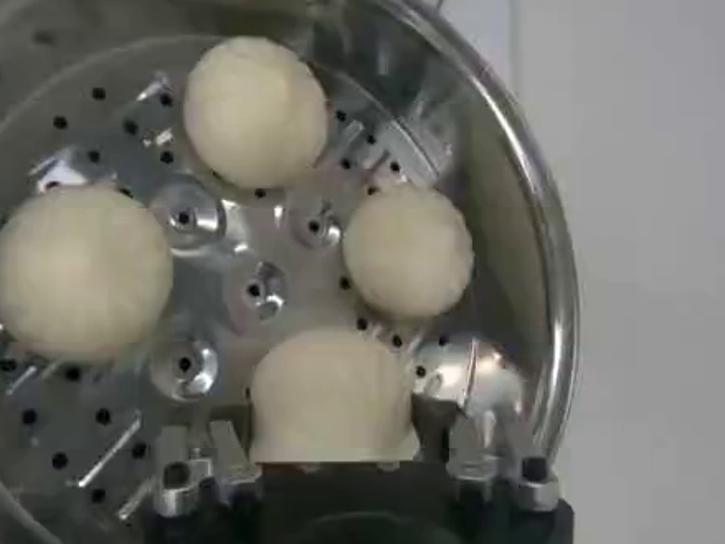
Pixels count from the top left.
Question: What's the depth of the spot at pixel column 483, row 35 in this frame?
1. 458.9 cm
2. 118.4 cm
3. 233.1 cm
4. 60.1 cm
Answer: 4

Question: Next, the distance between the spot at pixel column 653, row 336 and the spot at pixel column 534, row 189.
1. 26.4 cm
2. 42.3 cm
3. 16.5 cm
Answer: 2

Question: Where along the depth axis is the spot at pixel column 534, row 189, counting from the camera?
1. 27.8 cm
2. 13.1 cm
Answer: 1

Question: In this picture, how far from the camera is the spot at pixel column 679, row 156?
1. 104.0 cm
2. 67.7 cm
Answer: 2

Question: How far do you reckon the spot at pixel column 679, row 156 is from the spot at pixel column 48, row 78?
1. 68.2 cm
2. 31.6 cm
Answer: 1

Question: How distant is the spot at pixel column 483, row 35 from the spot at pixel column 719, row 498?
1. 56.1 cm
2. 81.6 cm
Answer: 1

